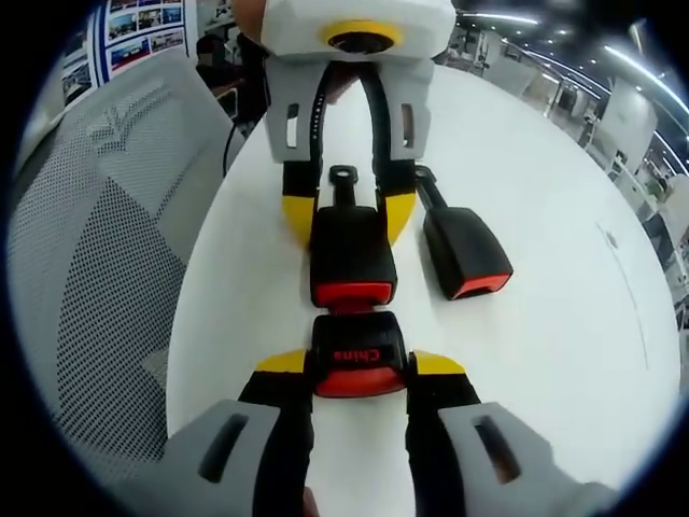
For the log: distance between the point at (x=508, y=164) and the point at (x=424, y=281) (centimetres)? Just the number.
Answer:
30.0
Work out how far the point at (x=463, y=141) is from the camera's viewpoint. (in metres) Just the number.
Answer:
0.315
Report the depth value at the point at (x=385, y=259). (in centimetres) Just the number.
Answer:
14.0
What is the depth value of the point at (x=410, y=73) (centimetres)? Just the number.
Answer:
9.0
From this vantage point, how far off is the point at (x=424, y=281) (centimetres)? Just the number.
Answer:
16.8
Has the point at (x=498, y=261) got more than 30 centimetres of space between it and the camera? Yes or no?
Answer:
No
